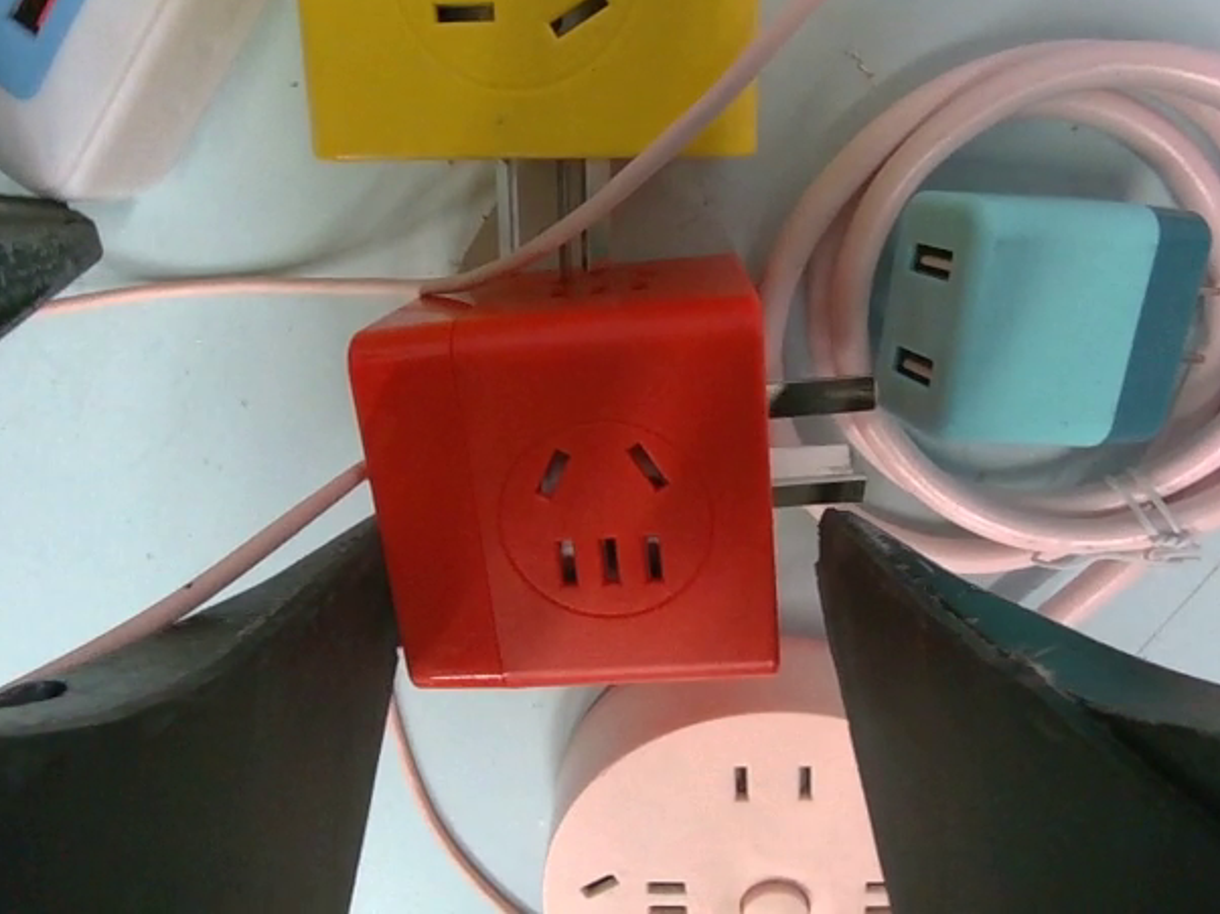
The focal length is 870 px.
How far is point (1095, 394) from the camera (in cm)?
14.2
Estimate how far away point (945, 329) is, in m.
0.14
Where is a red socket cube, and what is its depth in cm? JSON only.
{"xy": [580, 469], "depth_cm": 12.4}
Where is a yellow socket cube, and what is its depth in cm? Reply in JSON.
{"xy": [529, 43], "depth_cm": 10.8}
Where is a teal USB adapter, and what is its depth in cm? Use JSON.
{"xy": [1026, 317], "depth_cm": 13.8}
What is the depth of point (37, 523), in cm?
20.2
